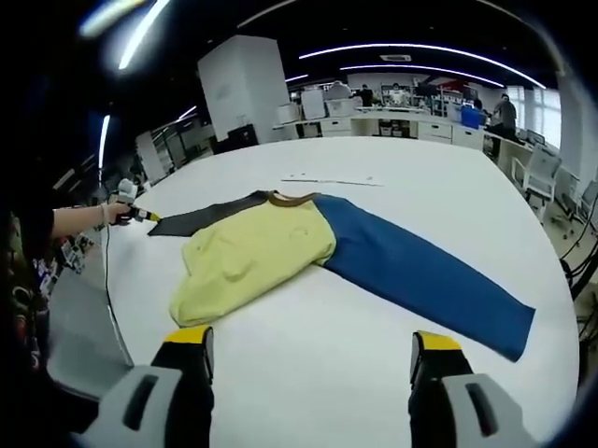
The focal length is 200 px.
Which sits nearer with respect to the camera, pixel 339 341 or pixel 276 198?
pixel 339 341

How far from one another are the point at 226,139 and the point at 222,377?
122.60 inches

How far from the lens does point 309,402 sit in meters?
0.13

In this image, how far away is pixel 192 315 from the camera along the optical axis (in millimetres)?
200

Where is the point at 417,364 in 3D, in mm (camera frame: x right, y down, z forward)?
(52, 60, 71)

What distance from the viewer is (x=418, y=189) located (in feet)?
1.28

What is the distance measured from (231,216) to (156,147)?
6.47 metres

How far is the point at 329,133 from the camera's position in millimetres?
2132

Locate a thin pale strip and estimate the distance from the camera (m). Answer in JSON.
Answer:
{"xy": [332, 180], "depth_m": 0.493}

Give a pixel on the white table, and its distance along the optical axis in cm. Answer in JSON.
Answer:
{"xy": [374, 383], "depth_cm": 13.8}

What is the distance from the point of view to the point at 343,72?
4.30 m

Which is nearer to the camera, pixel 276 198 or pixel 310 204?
pixel 310 204

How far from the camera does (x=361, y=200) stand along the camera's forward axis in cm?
39.1

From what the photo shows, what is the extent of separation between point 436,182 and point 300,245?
15.21 inches

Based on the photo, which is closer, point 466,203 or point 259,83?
point 466,203

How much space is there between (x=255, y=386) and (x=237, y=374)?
0.03m

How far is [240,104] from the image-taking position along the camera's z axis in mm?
2235

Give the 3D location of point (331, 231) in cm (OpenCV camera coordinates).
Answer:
(3.5, -1.2, 30.7)

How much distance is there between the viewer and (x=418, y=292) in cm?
19.8
